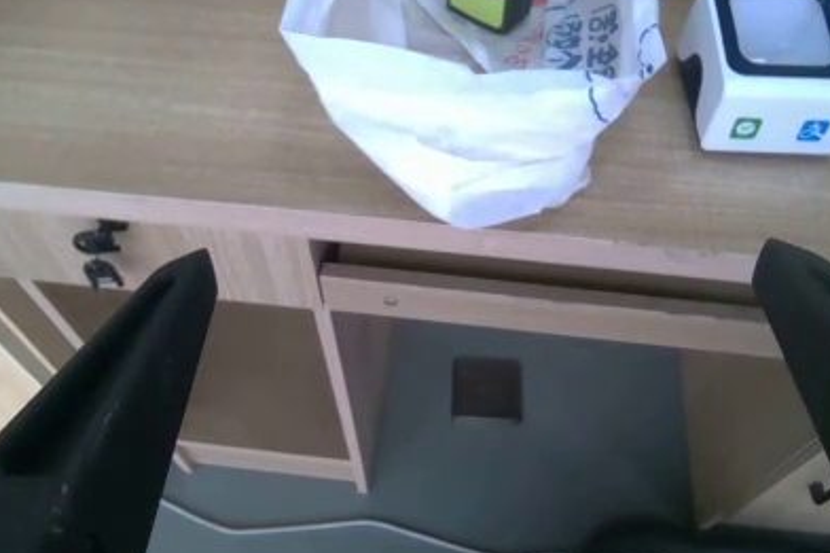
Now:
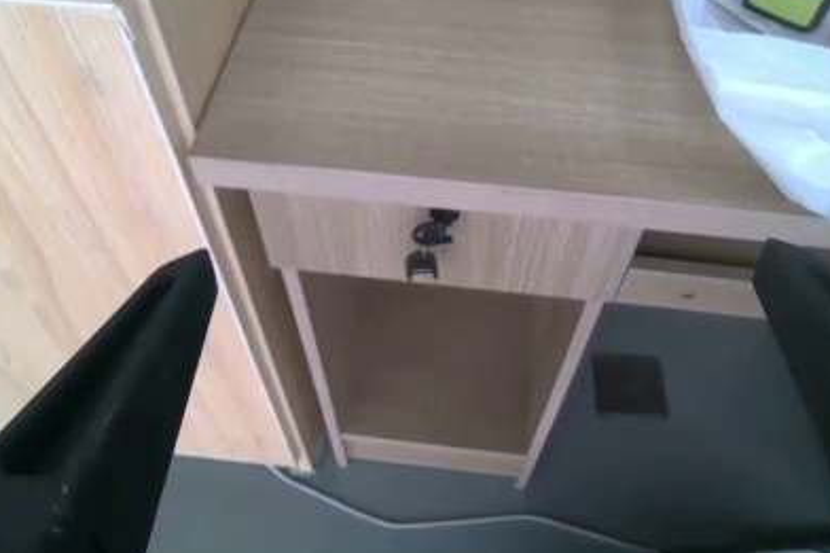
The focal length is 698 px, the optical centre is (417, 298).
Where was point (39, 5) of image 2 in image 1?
out of view
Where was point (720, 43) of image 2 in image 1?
[314, 49]
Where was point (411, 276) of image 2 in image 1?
[98, 284]
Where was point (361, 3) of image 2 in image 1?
[60, 10]
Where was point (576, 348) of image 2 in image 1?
[330, 354]
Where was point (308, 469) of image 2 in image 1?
hidden
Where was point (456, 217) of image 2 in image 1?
[125, 227]
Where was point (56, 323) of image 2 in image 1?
out of view
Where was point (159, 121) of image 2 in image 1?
out of view
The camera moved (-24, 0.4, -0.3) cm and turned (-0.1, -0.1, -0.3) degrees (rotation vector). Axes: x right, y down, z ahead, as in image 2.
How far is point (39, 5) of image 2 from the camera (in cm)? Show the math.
Match in image 1: out of view, so can't triangulate
Estimated depth ~ 38.5 cm
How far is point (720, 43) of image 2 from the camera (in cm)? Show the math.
Match in image 1: (314, 49)
Lens distortion: small
Corrected for the turn = (314, 49) rotated by (0.1, 0.1, 0.3) degrees = (316, 47)
Shift in x = 316 - 720 = -404 px
Pixels from centre = 316 - 417 = -101 px
Depth = (focal length * move right - pixels from centre * move ahead) / shift = (698 * (-24) - (-101) * (-0.3)) / (-404) = (-16752 - 30.3) / (-404) = -16782.3 / (-404) = 41.5 cm
